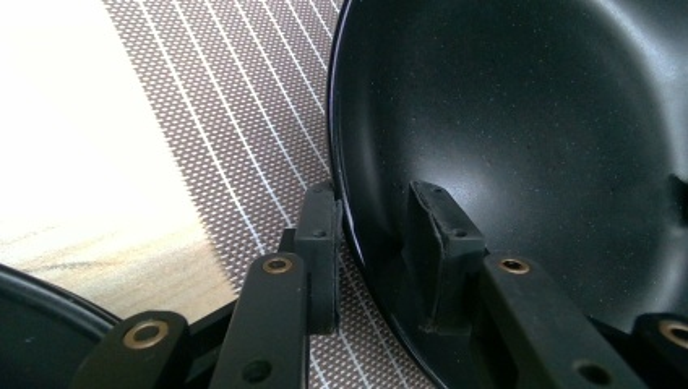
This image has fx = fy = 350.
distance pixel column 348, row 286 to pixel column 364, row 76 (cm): 7
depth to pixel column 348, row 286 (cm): 13
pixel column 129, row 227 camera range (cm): 11
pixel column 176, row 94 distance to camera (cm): 13
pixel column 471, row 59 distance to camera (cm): 15
